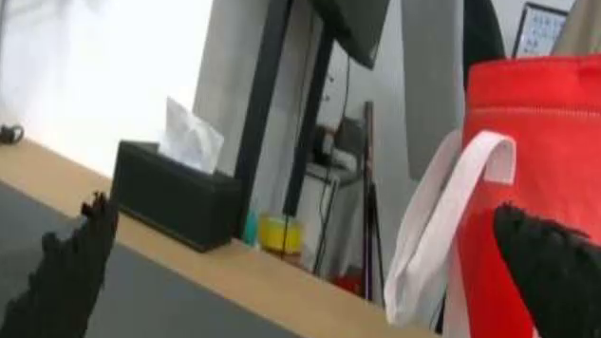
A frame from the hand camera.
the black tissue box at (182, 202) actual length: 0.235m
